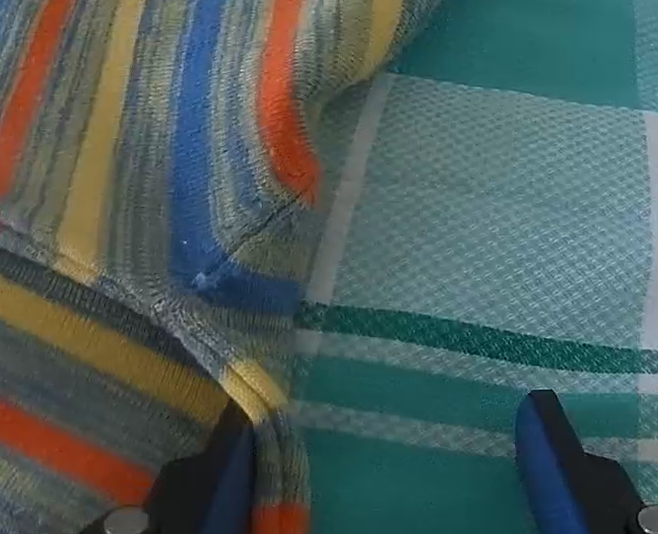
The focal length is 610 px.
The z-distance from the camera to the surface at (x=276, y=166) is fourteen centimetres.
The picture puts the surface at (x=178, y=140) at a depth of fourteen centimetres.
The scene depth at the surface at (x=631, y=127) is fourteen centimetres.
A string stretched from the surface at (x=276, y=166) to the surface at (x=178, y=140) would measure three centimetres.
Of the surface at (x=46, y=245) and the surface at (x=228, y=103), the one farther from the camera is the surface at (x=228, y=103).
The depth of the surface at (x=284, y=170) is fourteen centimetres.
